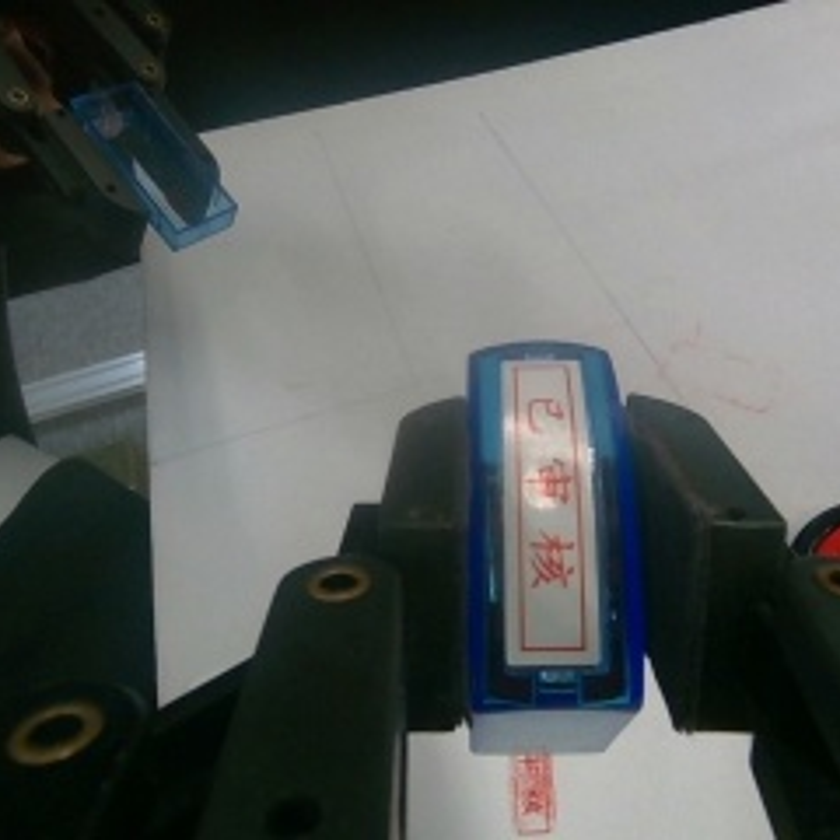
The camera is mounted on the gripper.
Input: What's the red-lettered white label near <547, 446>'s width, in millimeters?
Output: 10
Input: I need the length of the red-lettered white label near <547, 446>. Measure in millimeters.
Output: 37
